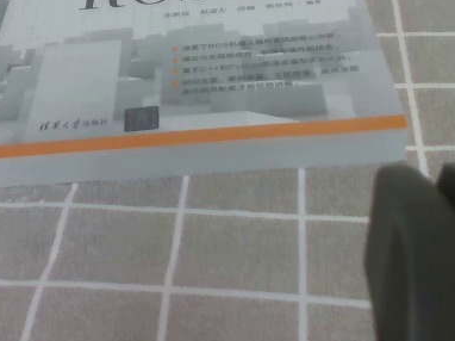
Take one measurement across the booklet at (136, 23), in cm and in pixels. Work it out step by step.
Real span ~ 18.5 cm
Edges: (1, 32), (365, 8)
Apparent span = sqrt((365 - 1)**2 + (32 - 8)**2) = 365 px
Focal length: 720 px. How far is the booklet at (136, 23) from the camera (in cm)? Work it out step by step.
Depth = focal length * real span / apparent span = 720 * 18.5 / 365 = 36.5 cm
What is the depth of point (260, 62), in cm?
32.9
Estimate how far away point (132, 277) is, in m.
0.271
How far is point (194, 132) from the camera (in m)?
0.300
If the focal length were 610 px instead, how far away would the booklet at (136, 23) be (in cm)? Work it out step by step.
Depth = focal length * real span / apparent span = 610 * 18.5 / 365 = 30.9 cm
